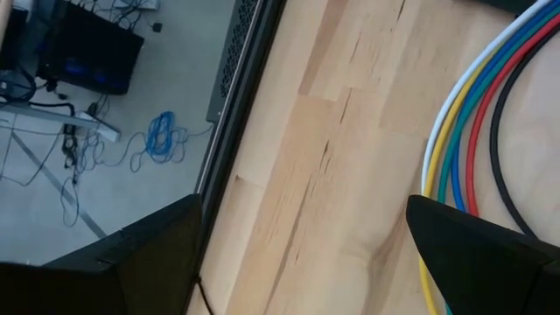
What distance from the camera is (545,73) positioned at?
18.3cm

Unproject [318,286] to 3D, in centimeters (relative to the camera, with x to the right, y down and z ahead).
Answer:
(3.2, 11.1, 24.9)

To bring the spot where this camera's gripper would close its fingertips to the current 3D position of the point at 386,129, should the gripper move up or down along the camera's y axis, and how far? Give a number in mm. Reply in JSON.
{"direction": "up", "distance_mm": 45}

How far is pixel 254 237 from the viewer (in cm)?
29.4

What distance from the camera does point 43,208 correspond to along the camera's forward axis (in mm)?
2719

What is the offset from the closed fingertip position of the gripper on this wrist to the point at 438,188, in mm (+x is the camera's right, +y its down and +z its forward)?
(105, 2, 98)

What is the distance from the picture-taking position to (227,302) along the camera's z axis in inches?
11.87

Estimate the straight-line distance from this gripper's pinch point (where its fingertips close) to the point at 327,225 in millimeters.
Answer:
151

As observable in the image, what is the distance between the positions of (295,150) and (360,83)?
3.41 inches

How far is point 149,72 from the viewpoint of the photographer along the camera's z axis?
6.553 ft

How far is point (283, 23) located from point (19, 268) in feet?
1.045

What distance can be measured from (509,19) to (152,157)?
1924 mm

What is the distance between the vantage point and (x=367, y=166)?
9.41 inches

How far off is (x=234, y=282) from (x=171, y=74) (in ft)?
5.968

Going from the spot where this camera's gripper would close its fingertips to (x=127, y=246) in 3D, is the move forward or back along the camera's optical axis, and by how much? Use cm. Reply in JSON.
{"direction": "back", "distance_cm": 4.4}

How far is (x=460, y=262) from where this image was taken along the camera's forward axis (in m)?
0.080

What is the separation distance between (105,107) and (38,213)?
144.5 centimetres

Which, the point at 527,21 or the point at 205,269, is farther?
the point at 205,269

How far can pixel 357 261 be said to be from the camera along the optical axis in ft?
0.766

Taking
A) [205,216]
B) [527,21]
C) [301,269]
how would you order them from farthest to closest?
[205,216] > [301,269] > [527,21]

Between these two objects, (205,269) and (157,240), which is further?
(205,269)

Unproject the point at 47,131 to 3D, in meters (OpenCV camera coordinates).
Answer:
(-2.413, -0.297, 2.883)

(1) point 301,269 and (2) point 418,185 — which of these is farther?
(1) point 301,269

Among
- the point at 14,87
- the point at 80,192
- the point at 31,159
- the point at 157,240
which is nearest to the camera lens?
the point at 157,240

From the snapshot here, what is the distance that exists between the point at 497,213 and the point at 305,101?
17.9cm

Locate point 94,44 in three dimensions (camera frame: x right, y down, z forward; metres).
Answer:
(-1.251, -0.777, 1.872)

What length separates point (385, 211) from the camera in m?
0.227
